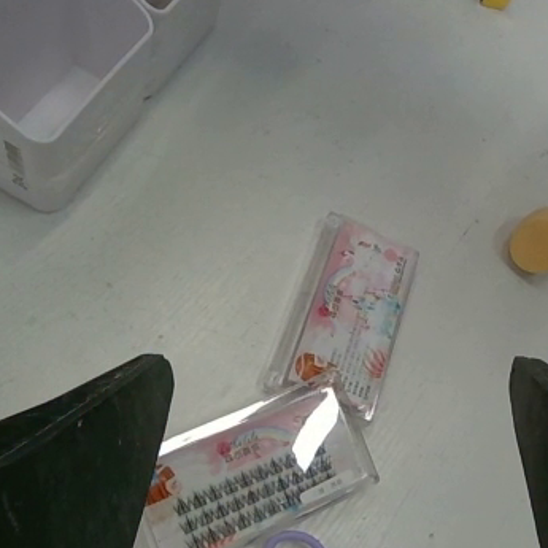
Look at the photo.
To close the horizontal gap between the tan-orange egg-shaped sponge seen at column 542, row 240 and the gripper by moving only the gripper, should it be shifted right or left?
=> right
If the gripper moved right, as seen from its wrist camera, would that carry it toward the tan-orange egg-shaped sponge?
=> yes
